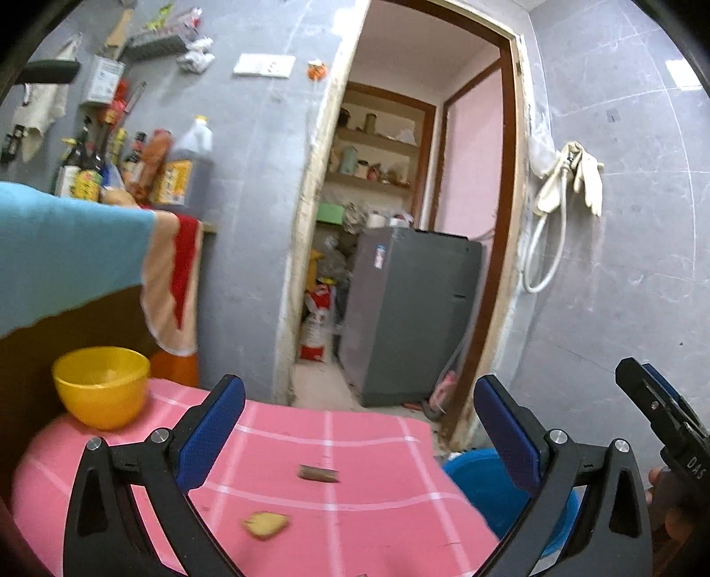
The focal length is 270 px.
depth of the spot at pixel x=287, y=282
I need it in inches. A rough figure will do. 27
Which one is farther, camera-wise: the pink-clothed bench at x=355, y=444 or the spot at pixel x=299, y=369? spot at pixel x=299, y=369
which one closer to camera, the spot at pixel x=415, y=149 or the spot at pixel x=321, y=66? spot at pixel x=321, y=66
